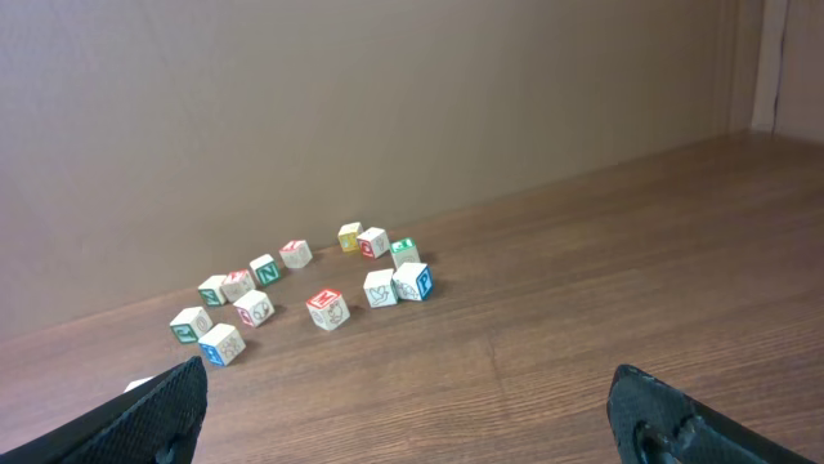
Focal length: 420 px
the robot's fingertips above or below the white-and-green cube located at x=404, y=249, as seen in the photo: Below.
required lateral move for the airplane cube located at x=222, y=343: Left.
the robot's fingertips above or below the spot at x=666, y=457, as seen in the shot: Above.
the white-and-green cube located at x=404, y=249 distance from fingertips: 40.7cm.
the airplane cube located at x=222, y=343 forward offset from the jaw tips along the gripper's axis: 27.2cm.
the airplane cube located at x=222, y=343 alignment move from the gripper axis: Left 19.6cm; down 21.5cm.
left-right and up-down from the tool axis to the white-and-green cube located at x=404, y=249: Left 0.7cm; down 15.7cm.
